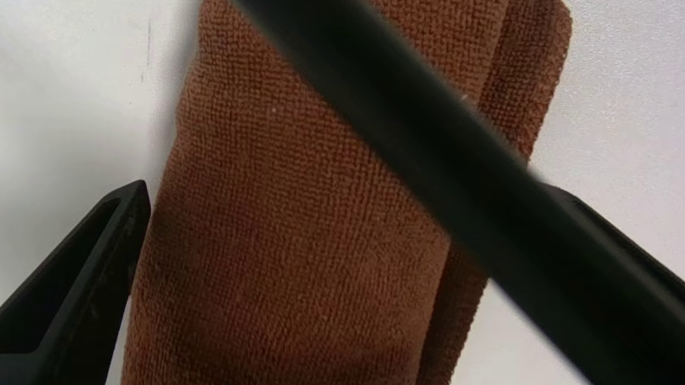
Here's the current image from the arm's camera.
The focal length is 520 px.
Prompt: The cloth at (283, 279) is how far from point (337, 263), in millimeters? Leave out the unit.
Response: 12

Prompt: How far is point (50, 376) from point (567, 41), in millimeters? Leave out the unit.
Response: 124

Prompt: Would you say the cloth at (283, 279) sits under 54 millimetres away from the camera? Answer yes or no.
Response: no

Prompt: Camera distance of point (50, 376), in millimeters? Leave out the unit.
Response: 68

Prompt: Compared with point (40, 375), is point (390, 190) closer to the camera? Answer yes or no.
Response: no

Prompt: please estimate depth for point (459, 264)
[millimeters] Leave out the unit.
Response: 136

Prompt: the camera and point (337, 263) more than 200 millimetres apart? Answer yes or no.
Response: no

